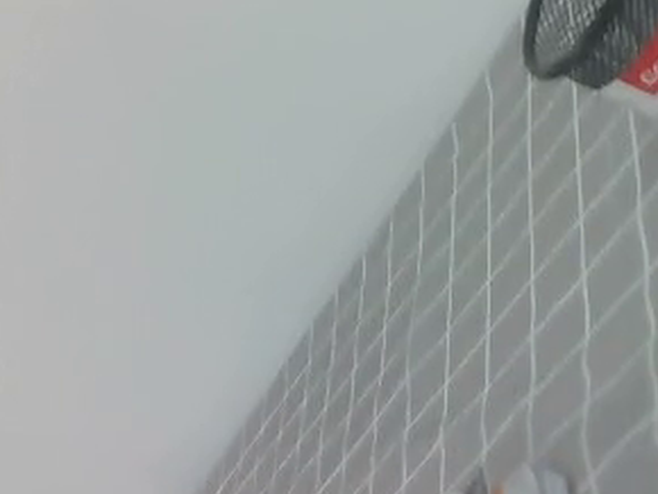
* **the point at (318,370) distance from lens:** 1049 millimeters
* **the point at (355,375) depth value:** 946 millimeters
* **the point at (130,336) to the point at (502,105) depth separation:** 270 millimeters
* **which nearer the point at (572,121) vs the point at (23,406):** The point at (572,121)
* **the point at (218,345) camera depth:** 1128 millimeters
